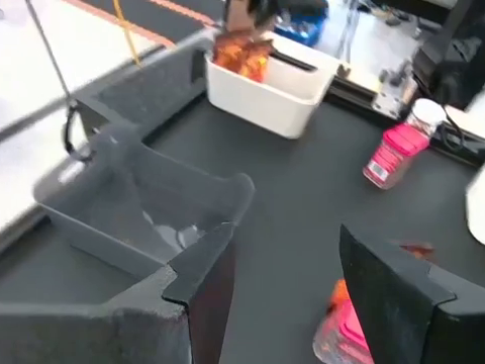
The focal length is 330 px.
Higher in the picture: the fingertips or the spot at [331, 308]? The fingertips.
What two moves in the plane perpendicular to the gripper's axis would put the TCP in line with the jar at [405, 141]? 8.1 in right, 1.8 in down.
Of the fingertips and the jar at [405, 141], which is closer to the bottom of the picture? The fingertips.
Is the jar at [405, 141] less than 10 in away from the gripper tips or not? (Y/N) N.
